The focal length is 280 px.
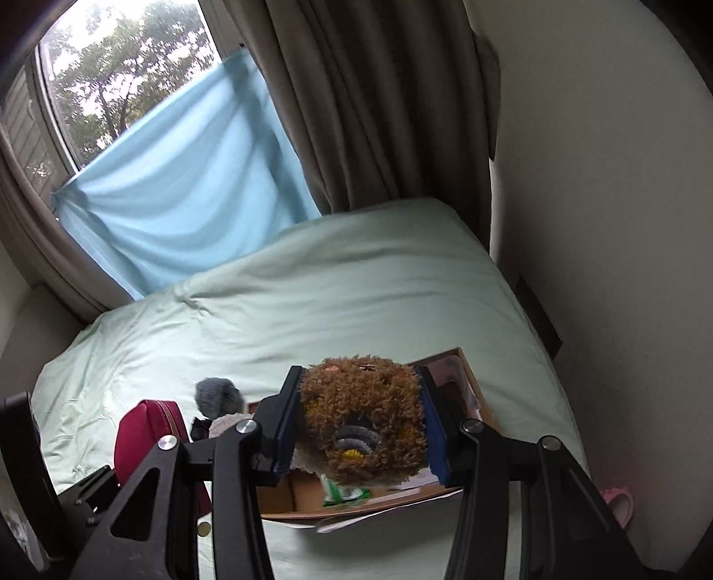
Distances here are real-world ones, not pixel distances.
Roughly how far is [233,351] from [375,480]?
0.570 meters

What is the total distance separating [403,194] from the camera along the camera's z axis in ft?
2.570

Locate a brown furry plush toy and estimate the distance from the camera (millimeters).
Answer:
(361,415), 95 millimeters

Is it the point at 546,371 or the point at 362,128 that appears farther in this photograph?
the point at 362,128

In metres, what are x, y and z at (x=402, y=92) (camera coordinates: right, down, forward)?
(0.117, -0.551, 0.546)

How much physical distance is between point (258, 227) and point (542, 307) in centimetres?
101.2

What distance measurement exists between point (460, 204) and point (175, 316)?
3.212 feet

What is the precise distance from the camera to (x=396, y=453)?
8.9 cm

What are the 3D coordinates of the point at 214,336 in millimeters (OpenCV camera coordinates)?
(-365, 79, 628)

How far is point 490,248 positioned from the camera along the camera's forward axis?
2.766ft

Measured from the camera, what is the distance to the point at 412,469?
0.291 feet

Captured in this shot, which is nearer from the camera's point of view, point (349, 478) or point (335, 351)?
point (349, 478)

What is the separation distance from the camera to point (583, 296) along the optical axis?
42.2cm

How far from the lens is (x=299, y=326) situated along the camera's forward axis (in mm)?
564

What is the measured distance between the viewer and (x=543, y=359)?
362mm

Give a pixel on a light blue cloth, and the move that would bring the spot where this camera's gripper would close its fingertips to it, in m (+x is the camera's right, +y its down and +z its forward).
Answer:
(178, 188), offset (-0.676, -0.480, 0.676)

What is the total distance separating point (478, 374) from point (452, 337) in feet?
0.271

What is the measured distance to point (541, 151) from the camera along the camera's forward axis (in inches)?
16.20

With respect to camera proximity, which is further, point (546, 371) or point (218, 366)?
point (218, 366)

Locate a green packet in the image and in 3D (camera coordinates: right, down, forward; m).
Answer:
(343, 493), at (-0.018, 0.258, 0.310)
